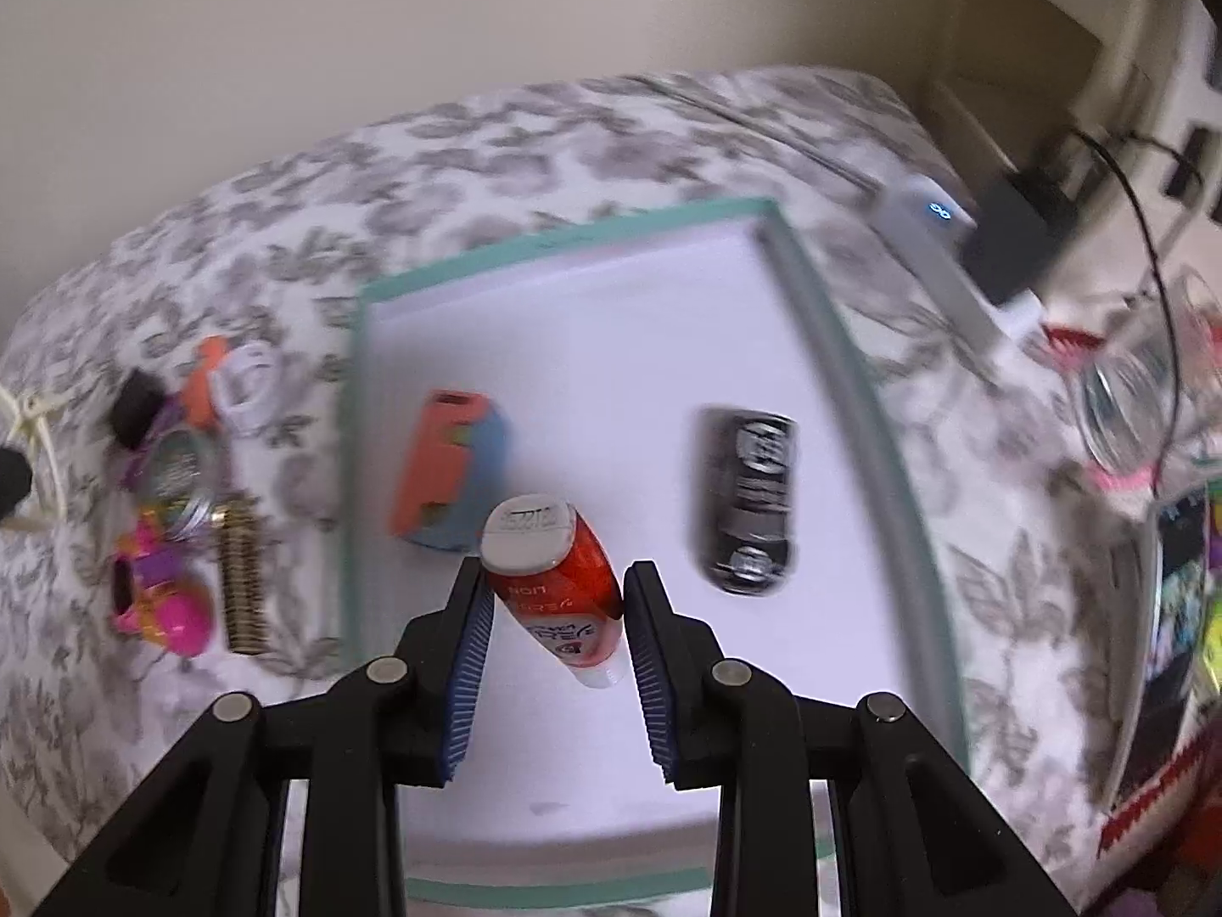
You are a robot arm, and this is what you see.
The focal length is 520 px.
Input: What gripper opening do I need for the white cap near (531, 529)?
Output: ~1.9 centimeters
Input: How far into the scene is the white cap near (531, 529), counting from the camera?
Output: ~10.7 centimeters
